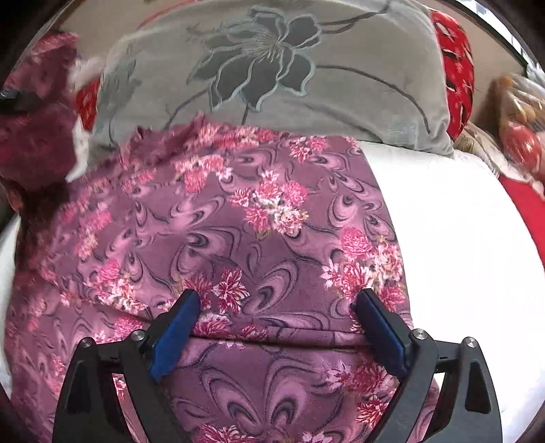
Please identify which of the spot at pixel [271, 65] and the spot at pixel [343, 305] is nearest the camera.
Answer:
The spot at pixel [343, 305]
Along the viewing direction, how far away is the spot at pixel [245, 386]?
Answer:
~0.076 metres
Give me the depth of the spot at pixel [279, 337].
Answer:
~0.091 metres
